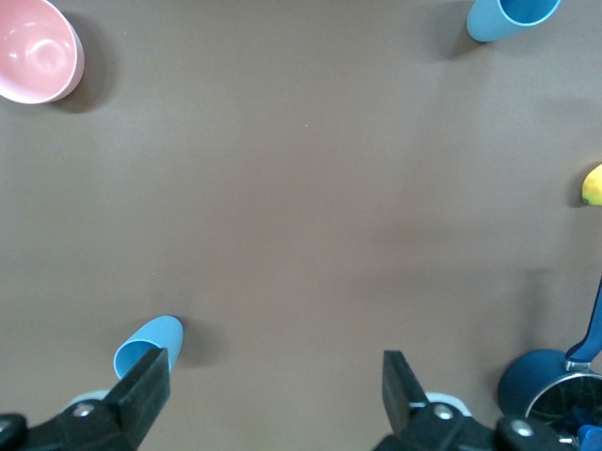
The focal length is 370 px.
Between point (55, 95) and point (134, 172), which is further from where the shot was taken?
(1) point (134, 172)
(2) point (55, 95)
(1) point (134, 172)

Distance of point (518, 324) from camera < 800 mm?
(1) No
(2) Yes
(2) Yes

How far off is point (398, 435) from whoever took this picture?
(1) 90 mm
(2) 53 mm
(1) 90 mm

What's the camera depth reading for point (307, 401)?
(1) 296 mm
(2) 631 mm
(2) 631 mm

